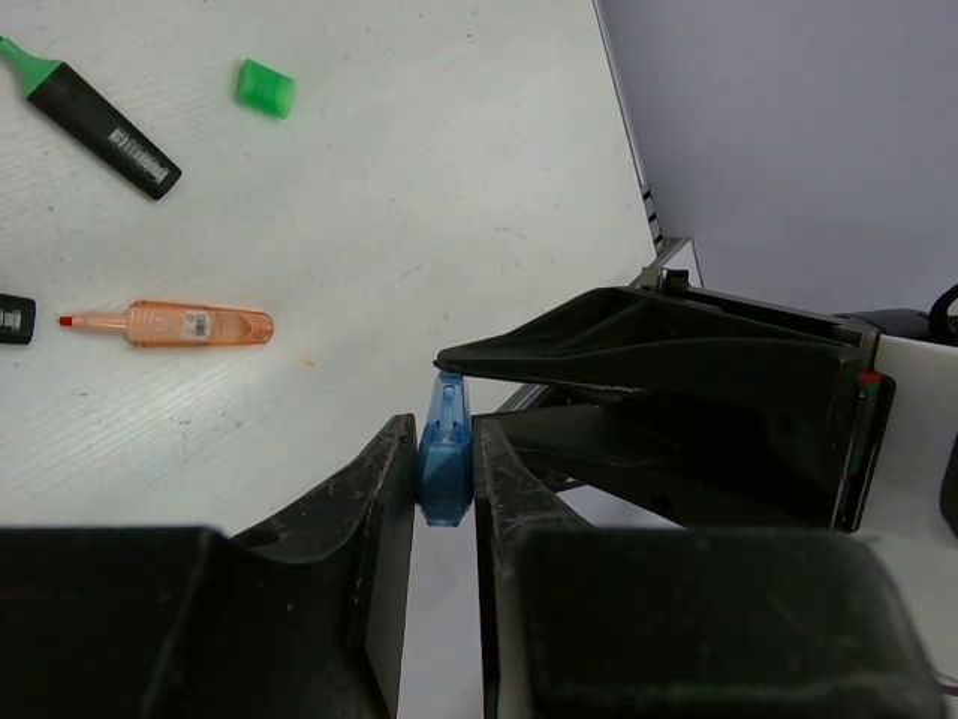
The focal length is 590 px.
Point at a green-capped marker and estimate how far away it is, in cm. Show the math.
Pixel: (51, 86)
Edge pixels: (70, 132), (99, 96)
Span in the image = √((99 − 70)² + (132 − 96)²) = 46 px
Physical span ≈ 2.4 cm
Depth = focal length × physical span ÷ span in the image = 590 × 2.4 ÷ 46 = 30.8 cm
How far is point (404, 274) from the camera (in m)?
0.464
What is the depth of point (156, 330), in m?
0.333
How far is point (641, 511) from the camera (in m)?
0.749
